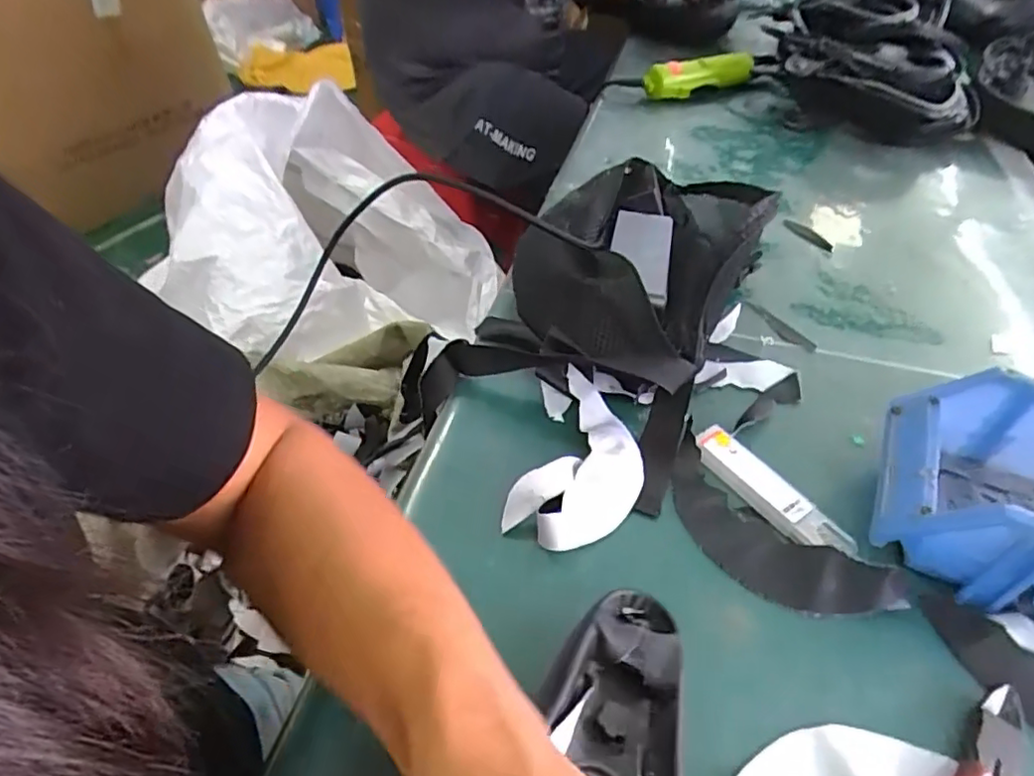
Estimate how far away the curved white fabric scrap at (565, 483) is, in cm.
38.4
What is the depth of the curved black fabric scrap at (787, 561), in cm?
35.9
